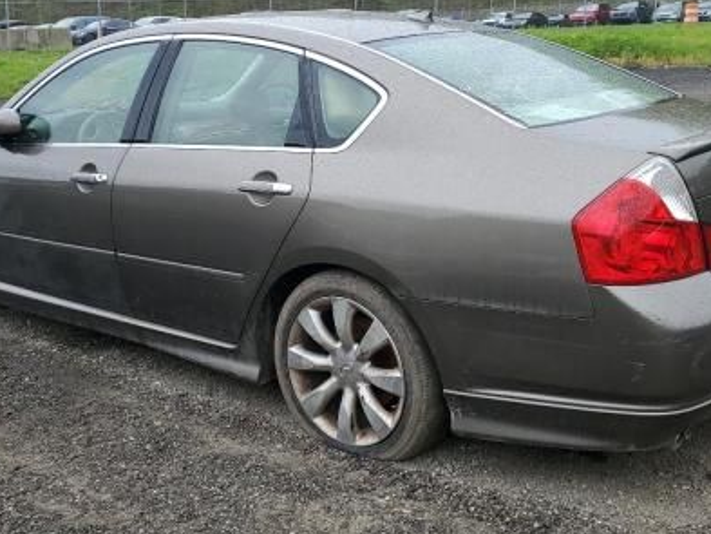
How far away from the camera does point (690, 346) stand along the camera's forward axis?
10.3ft

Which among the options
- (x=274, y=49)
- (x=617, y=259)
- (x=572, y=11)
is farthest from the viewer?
(x=572, y=11)

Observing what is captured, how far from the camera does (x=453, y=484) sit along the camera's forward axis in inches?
140

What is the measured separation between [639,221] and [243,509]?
158cm

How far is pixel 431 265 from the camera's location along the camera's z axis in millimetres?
3399

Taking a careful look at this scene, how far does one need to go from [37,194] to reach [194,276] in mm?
1101

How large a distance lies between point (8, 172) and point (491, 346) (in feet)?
8.94

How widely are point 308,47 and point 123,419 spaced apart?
168 centimetres

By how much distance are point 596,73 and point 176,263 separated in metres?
1.92

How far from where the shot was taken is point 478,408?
136 inches

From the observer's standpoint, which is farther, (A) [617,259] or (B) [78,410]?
(B) [78,410]

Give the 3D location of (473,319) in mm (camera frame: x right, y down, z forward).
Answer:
(379, 168, 3355)

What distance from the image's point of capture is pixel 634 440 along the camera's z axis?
10.6ft

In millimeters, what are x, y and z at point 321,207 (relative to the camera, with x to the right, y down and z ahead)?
(-123, -213, 3670)

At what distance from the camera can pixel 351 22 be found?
4322mm

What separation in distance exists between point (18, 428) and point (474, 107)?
223cm

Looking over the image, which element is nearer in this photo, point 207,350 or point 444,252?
point 444,252

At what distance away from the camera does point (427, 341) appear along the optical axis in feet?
11.4

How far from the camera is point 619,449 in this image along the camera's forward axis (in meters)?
3.28

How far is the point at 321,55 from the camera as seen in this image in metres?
3.93

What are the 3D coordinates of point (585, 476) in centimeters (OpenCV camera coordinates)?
(79, 72, 360)

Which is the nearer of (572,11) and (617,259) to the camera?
(617,259)

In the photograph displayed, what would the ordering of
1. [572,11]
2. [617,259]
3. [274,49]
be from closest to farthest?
[617,259], [274,49], [572,11]
